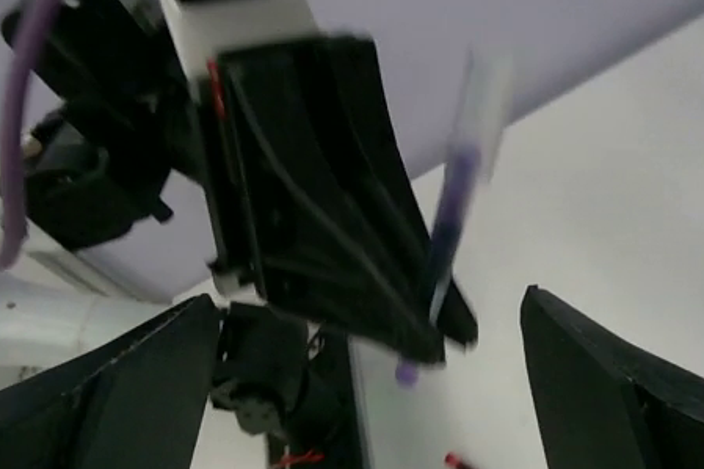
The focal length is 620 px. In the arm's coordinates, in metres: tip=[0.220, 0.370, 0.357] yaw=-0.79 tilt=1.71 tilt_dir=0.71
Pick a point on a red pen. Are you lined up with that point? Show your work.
Red pen: at (455, 461)
Spot straight below the gripper: below the picture
Offset right in the picture ≈ -0.112 m
Offset up in the picture ≈ 0.141 m
Picture right, in the arm's axes = (cos(yaw), sin(yaw)) = (cos(-0.79), sin(-0.79)) = (0.704, -0.710)
Picture up, in the arm's axes = (-sin(yaw), cos(yaw)) = (0.710, 0.704)
Move = offset right · picture right + offset up · picture up = -0.112 · (0.704, -0.710) + 0.141 · (0.710, 0.704) = (0.021, 0.179) m
New position = tip + move = (0.220, 0.370) + (0.021, 0.179) = (0.241, 0.549) m
Length of the move = √(0.021² + 0.179²) = 0.180 m
Lined up (within 0.02 m)? 0.180 ≥ 0.02, so no
